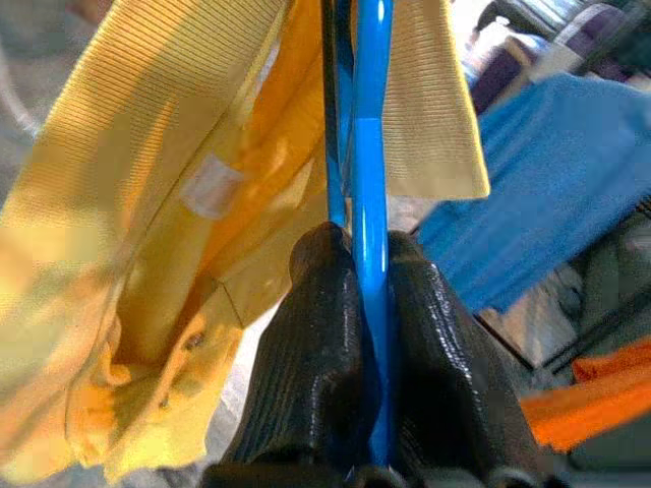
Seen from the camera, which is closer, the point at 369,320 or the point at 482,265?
the point at 369,320

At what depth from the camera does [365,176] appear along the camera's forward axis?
0.080 metres

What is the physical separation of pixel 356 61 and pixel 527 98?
553 mm

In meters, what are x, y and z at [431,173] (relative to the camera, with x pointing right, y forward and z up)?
(0.033, 0.125, 0.020)

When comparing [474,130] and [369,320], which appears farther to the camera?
[474,130]

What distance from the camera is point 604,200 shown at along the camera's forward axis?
72.9 cm

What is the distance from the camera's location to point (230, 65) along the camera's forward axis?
0.113 meters

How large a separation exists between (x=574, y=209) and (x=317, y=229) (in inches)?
30.55

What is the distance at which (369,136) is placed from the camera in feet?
0.278

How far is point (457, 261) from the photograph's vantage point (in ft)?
2.489

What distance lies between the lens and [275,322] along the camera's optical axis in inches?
2.66

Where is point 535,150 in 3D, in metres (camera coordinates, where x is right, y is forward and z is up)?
(0.310, 0.603, 0.130)

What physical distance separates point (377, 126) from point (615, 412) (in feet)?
2.834

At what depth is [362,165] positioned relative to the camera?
81mm

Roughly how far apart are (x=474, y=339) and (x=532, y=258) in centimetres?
83.5

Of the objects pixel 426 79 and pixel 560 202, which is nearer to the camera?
pixel 426 79

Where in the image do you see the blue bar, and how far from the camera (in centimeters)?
[370, 121], 8.7 centimeters

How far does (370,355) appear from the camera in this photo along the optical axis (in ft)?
0.222
